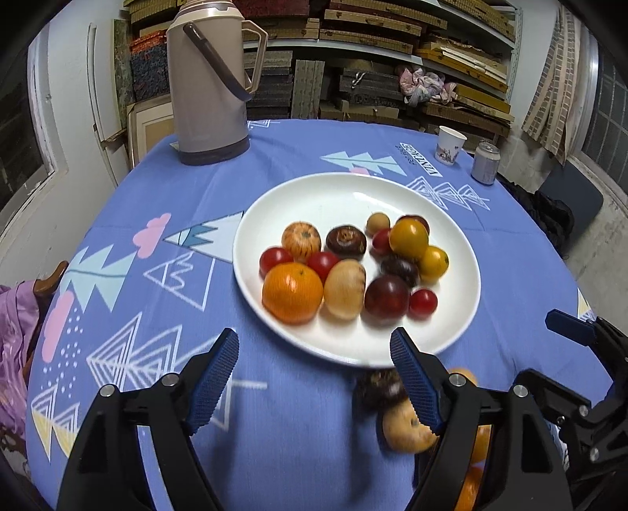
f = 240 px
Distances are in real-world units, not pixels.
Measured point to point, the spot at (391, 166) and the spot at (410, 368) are forty-four centimetres apart.
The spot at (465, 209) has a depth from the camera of thirty-six centimetres.
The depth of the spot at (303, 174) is thirty-eight centimetres.
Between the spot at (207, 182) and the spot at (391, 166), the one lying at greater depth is the spot at (391, 166).
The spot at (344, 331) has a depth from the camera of twenty centimetres.
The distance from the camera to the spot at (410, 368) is nine centimetres.
